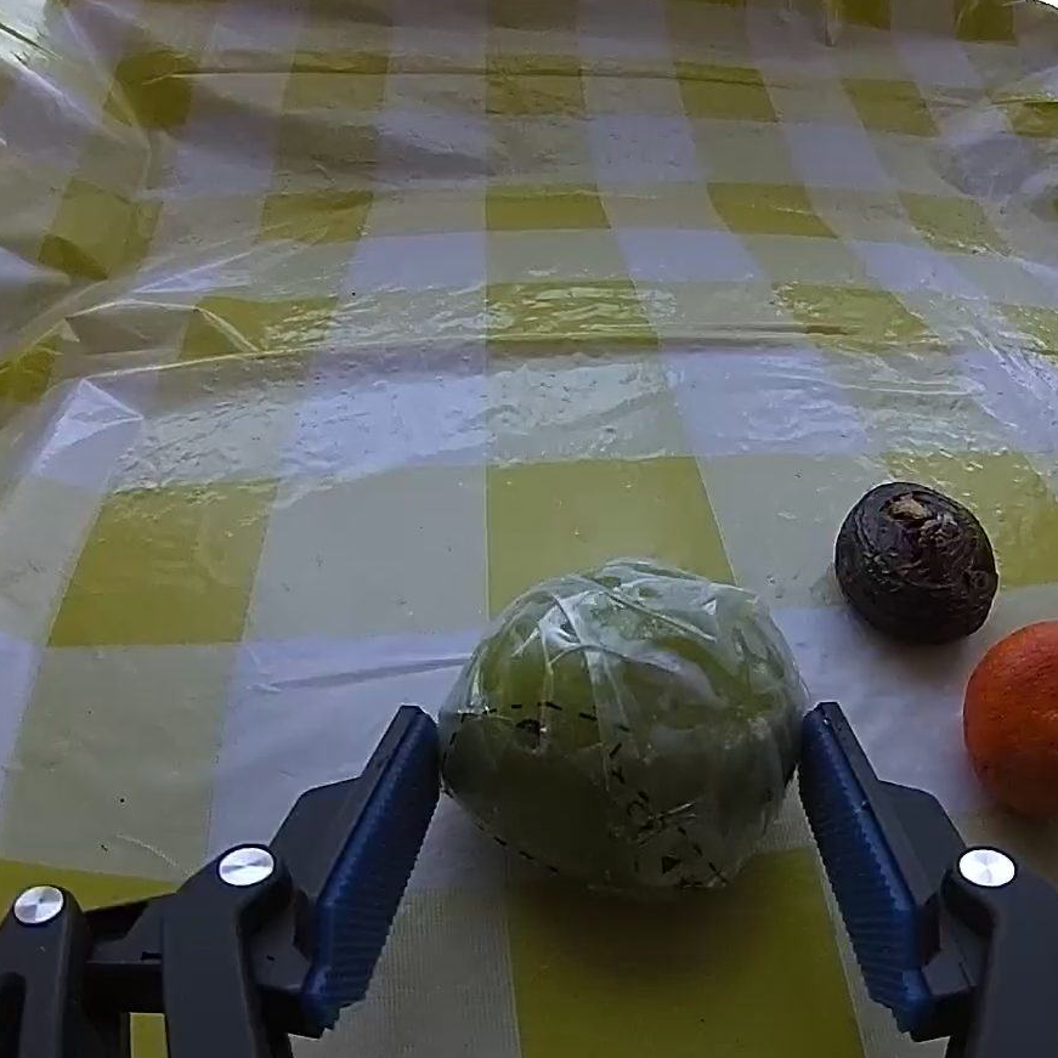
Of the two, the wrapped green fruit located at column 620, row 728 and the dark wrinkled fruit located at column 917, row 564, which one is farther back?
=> The dark wrinkled fruit
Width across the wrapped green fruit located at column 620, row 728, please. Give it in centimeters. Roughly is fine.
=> ~5 centimeters
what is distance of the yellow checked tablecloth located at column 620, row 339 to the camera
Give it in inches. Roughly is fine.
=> ~10 inches
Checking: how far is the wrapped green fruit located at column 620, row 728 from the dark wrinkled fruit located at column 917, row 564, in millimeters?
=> ~86 millimeters
